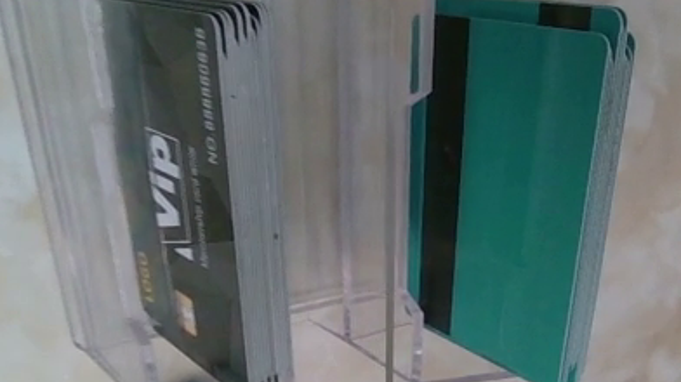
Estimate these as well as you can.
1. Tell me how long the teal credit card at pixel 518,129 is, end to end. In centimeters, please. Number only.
9.0
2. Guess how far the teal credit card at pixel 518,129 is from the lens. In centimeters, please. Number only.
15.3
